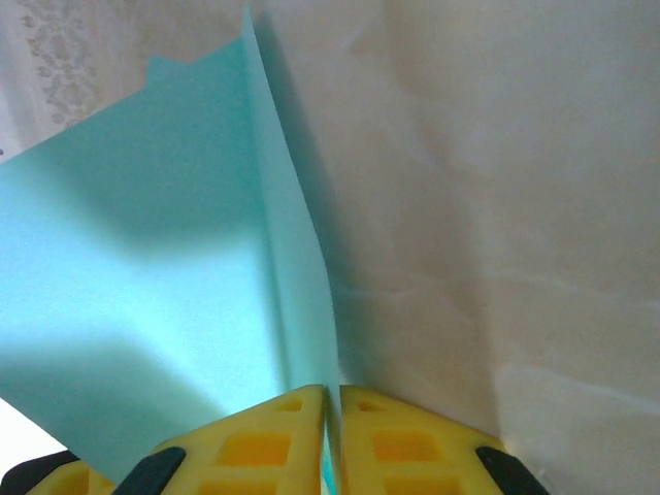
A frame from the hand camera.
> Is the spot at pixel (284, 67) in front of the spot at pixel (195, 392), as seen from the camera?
yes
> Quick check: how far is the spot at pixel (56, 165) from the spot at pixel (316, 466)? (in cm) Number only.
9.6
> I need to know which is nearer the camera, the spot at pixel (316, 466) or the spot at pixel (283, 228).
spot at pixel (316, 466)
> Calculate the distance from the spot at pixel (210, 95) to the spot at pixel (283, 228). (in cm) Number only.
3.6
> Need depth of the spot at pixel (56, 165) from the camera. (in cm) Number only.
10.2
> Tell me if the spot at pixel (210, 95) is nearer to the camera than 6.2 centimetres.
no
